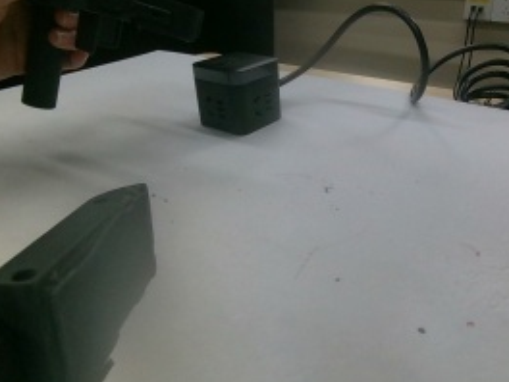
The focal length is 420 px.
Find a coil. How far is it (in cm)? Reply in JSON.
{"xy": [494, 74], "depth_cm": 46.3}
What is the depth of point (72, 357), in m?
0.063
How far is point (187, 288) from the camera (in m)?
0.205
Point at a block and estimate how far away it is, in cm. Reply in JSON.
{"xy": [236, 91], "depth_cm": 34.9}
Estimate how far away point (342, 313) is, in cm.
18.9
